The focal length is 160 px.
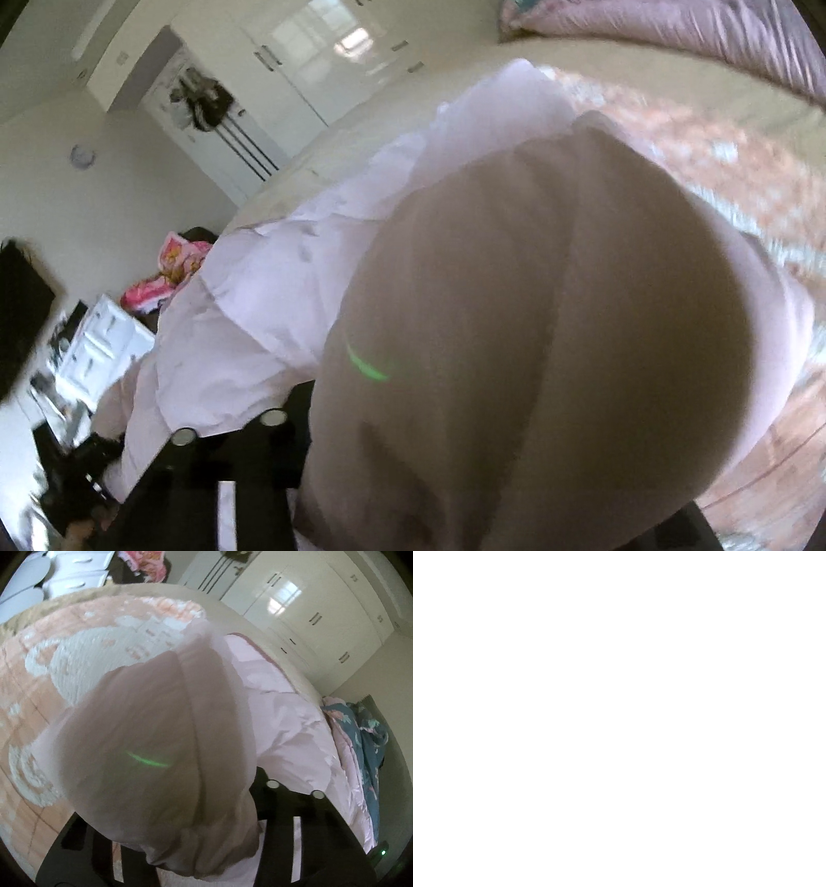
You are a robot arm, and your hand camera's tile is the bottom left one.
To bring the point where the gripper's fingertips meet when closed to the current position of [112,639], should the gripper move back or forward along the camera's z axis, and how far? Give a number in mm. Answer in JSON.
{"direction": "forward", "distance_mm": 83}

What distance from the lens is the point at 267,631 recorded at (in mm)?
1977

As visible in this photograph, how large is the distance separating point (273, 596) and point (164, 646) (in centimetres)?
223.9

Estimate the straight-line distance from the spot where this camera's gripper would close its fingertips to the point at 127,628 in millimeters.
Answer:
280

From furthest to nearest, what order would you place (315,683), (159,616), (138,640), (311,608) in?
1. (315,683)
2. (311,608)
3. (159,616)
4. (138,640)

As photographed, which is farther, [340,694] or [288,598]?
[340,694]

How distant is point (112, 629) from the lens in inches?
8.75

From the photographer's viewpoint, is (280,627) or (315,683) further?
(315,683)

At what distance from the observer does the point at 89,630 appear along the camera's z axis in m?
0.19

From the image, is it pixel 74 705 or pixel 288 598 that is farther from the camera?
pixel 288 598

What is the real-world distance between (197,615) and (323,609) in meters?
2.33

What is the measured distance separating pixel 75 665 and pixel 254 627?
4.130ft

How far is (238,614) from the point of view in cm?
108.3

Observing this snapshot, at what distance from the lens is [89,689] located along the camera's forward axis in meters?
0.15

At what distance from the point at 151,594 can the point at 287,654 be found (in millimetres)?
2244

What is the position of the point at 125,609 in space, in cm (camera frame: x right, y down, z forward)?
(-19.0, -25.0, 27.8)

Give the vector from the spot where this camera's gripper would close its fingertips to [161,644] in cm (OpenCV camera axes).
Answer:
(-8.7, -17.2, 14.8)

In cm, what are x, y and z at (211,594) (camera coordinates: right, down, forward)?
(9.3, -214.0, 222.0)

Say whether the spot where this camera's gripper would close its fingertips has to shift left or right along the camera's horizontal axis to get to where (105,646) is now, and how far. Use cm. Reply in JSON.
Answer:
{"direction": "left", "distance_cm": 16.0}

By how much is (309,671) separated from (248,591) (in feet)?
5.07

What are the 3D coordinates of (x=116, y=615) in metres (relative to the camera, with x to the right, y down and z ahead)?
(-0.193, -0.217, 0.251)

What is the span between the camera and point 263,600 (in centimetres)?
168.9

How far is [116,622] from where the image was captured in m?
0.24

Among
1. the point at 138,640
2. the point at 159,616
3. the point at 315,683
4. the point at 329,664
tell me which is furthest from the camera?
the point at 315,683

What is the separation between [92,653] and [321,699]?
1769 millimetres

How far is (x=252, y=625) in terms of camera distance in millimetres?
1116

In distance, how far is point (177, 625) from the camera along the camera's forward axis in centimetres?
35.7
